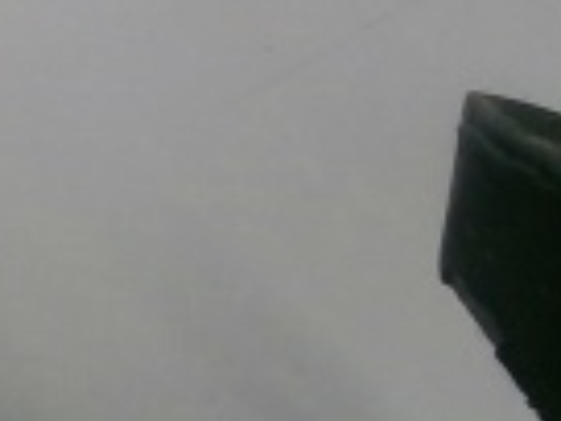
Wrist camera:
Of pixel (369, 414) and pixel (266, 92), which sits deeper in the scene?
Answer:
Pixel (266, 92).
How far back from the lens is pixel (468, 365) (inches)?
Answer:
About 7.2 inches.
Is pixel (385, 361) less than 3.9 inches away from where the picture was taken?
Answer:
No.
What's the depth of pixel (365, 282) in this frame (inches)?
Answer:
About 7.4 inches.
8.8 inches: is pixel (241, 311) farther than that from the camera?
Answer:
No.
